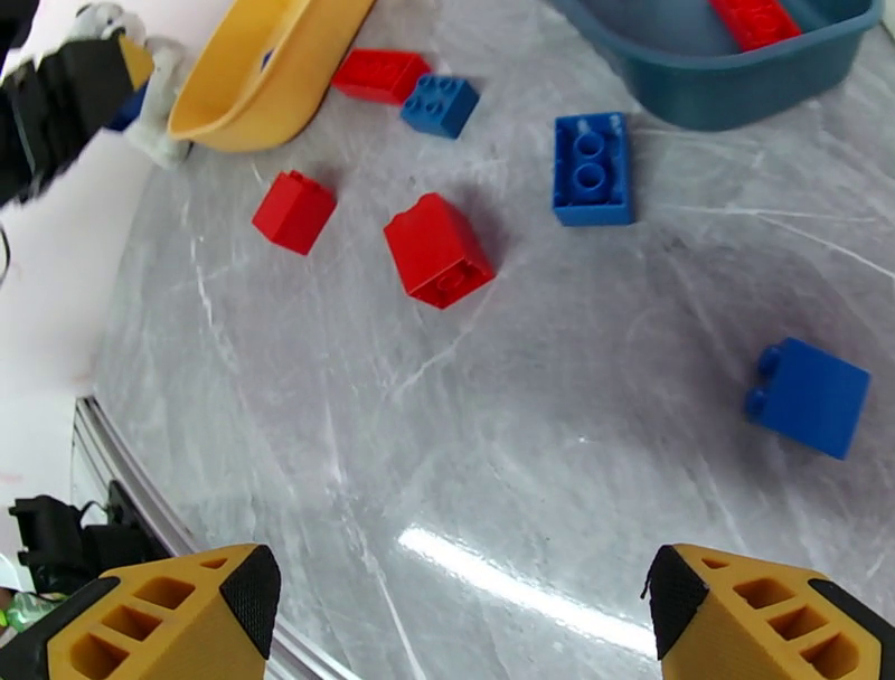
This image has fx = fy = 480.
If you stood facing the lens, would the blue lego near (809, 399) be on your right compared to the blue brick near (592, 171)?
[a] yes
[b] no
[b] no
If the blue lego near (809, 399) rolls and bumps the blue brick near (592, 171), does the blue brick near (592, 171) get pushed right or left as the camera sees it?
[a] right
[b] left
[b] left
